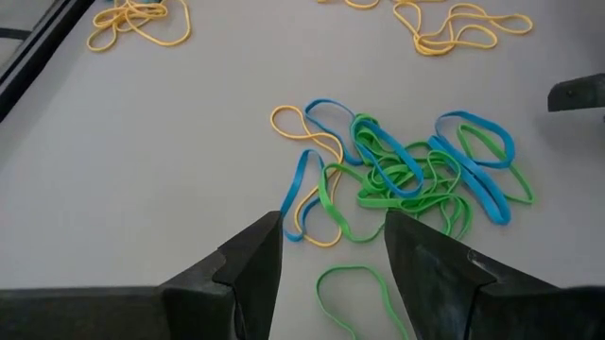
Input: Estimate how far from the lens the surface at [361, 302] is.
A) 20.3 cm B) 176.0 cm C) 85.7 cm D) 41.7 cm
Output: A
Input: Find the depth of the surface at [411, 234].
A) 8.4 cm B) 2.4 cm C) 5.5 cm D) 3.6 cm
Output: A
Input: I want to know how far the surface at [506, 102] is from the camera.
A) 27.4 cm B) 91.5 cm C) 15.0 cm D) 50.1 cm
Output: A
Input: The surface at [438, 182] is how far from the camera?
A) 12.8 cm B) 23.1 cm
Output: B
